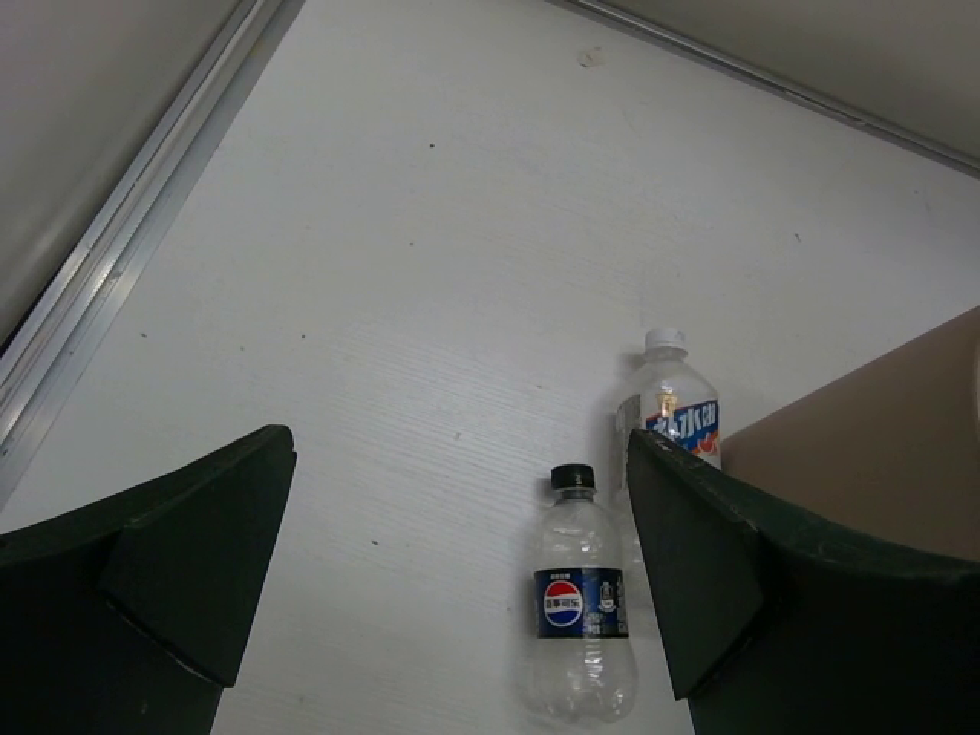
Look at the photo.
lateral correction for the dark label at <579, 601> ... right
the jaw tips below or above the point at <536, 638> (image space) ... above
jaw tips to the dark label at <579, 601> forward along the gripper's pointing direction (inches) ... 1.7
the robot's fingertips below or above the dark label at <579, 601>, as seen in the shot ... above
